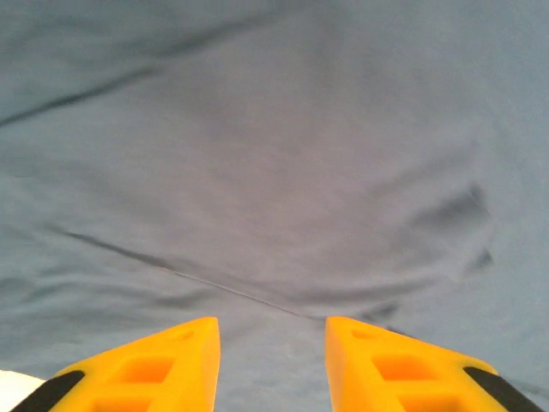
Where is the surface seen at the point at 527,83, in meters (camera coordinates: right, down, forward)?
(0.134, -0.064, 0.174)

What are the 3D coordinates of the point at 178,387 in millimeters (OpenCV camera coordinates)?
(-16, 31, 58)

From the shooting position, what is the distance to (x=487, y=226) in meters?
0.207

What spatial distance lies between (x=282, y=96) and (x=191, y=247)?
3.26 inches

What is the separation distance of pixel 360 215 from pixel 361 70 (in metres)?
0.072

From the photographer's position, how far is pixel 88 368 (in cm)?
6.4

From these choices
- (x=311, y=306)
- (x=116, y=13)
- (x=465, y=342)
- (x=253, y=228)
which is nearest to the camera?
(x=116, y=13)

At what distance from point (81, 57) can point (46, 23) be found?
0.014 m

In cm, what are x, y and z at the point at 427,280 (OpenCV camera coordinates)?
(10.0, 4.6, 21.2)

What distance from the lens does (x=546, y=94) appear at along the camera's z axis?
0.179 meters

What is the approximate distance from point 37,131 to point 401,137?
0.162 m

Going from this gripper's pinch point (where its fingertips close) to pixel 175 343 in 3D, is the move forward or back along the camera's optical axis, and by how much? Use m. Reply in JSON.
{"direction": "back", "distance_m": 0.019}

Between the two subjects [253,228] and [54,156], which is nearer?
[54,156]

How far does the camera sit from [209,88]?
0.139 m

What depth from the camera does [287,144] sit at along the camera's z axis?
0.156 metres

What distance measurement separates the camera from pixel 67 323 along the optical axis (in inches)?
6.47

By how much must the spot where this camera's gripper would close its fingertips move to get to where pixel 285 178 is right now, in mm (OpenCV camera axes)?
(7, -49, 69)

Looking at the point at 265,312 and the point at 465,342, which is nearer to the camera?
the point at 265,312

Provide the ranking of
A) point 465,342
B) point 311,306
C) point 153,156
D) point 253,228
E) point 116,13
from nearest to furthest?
1. point 116,13
2. point 153,156
3. point 253,228
4. point 311,306
5. point 465,342

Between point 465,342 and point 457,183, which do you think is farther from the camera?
point 465,342

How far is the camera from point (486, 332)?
248mm

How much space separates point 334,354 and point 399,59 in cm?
13.2

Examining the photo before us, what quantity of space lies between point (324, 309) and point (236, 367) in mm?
64

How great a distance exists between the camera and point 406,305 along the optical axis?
0.708 feet

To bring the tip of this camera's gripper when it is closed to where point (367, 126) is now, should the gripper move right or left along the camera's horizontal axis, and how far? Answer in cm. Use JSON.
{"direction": "right", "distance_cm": 4.6}

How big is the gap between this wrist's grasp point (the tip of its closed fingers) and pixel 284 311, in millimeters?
104

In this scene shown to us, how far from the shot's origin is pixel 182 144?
0.145 m
